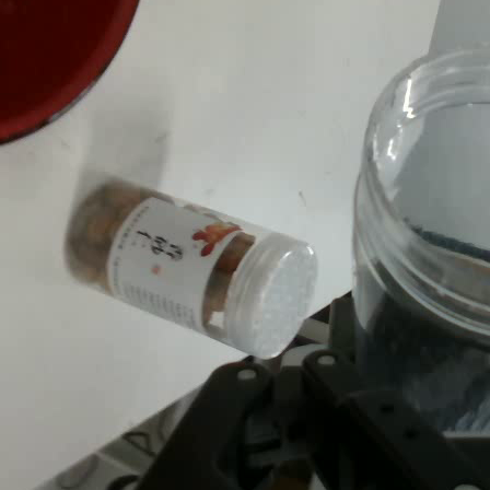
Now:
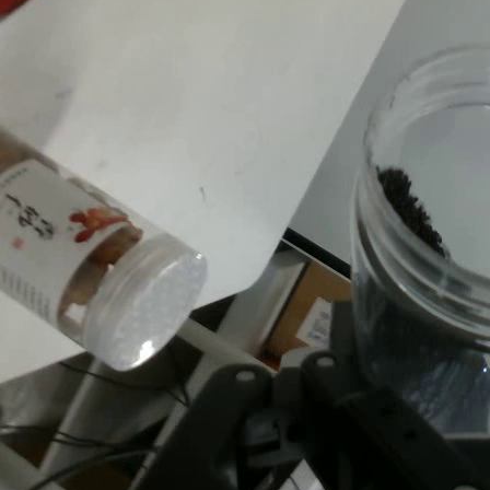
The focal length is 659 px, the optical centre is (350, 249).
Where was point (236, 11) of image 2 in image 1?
[290, 21]
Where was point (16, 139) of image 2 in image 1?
[134, 185]
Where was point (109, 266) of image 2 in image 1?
[233, 273]
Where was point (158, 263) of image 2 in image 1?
[272, 258]
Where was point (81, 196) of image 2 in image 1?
[197, 218]
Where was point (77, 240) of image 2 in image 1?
[202, 254]
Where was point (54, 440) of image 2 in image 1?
hidden
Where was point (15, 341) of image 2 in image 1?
[176, 362]
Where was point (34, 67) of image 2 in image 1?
[132, 119]
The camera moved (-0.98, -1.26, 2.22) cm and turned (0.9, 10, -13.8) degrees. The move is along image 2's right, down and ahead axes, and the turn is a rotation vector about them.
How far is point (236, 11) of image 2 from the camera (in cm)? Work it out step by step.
Match in image 1: (290, 21)
Lens distortion: small
Without the rotation = (290, 21) rotated by (-0.9, -10, 13.8) degrees = (230, 5)
Disparity in x = 230 - 236 = -6 px, too small to triangulate
Depth: about 45.6 cm
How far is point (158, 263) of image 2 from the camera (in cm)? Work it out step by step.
Match in image 1: (272, 258)
Lens distortion: small
Without the rotation = (272, 258) rotated by (-0.9, -10, 13.8) degrees = (152, 235)
Disparity in y = 235 - 263 = -28 px
Pixels from centre = 235 - 249 = -14 px
Depth = (focal length * move down - pixels from centre * move ahead) / disparity = (659 * (-1.26) - (-14) * 2.22) / (-28) = (-830.34 - (-31.08)) / (-28) = -799.26 / (-28) = 28.5 cm
